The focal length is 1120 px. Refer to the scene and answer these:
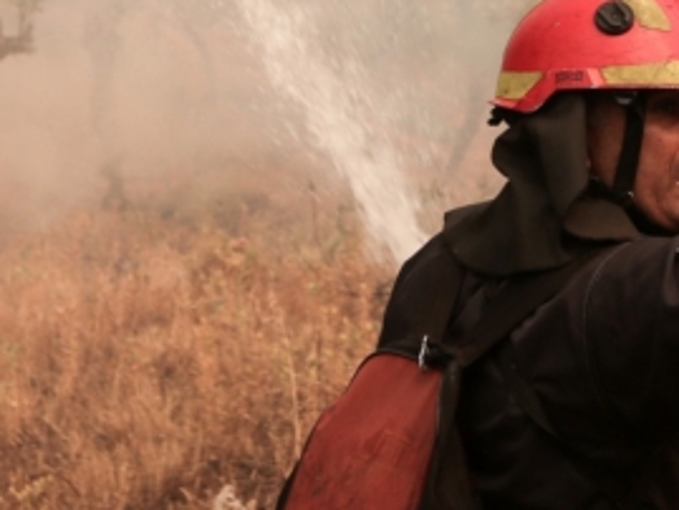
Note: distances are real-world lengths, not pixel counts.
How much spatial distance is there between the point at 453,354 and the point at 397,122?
2508cm

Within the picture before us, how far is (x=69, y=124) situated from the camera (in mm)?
25392

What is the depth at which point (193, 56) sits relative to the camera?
29411 millimetres

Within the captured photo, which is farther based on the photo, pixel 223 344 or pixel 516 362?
pixel 223 344

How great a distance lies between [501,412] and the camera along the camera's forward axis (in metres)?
1.97

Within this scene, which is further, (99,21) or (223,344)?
(99,21)

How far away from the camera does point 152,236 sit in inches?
638

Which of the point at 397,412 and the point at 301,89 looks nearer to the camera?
the point at 397,412

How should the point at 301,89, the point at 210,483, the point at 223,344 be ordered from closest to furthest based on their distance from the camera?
the point at 210,483 < the point at 223,344 < the point at 301,89

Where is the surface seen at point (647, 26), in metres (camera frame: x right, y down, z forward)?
(0.60, -0.45, 2.13)

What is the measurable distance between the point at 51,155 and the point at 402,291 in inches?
891

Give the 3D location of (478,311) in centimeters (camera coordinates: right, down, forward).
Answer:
(26, 11, 209)

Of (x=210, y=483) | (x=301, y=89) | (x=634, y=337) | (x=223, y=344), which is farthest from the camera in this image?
(x=301, y=89)

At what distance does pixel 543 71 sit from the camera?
2165 millimetres

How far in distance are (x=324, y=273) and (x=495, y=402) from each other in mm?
6573

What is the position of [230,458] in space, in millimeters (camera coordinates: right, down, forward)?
(-505, 965, 5511)

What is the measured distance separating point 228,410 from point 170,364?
1181 millimetres

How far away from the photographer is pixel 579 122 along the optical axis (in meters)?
2.07

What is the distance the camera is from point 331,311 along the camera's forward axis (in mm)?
7299

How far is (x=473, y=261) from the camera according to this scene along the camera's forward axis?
81.5 inches

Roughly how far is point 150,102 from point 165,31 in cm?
312

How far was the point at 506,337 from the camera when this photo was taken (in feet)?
6.39

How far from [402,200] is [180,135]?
1171 cm
